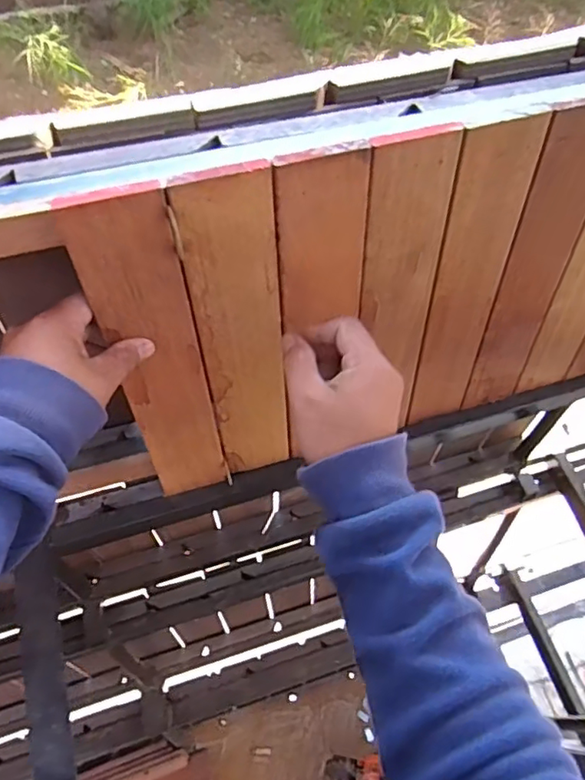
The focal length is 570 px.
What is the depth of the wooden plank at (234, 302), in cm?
47.6
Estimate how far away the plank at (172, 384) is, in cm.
46.3
